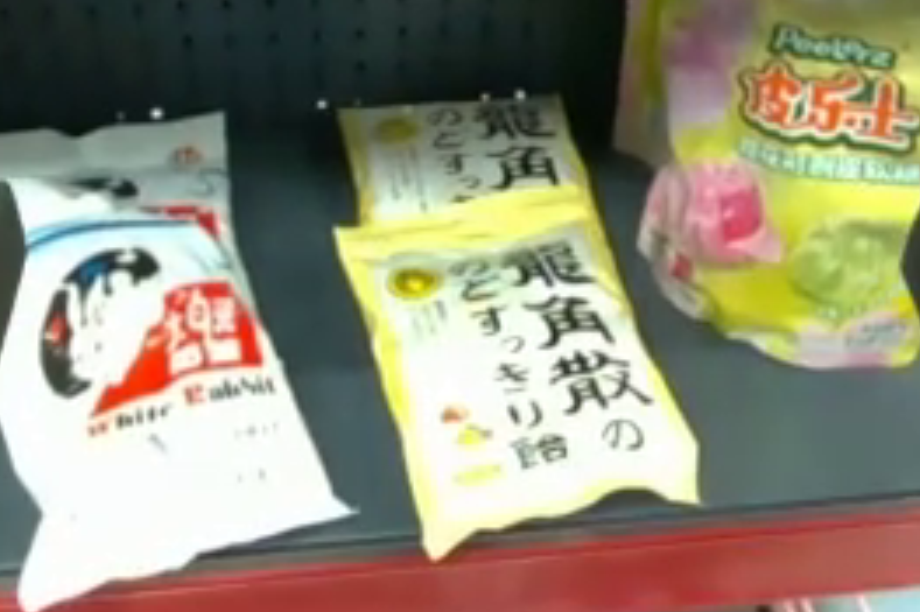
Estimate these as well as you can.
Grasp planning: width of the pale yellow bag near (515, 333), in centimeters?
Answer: 11.7
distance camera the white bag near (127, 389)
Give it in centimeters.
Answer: 47.7
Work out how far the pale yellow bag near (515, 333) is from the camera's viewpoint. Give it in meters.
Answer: 0.521
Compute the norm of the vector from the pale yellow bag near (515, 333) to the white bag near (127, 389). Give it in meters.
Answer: 0.172
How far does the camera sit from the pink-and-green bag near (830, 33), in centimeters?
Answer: 47.1
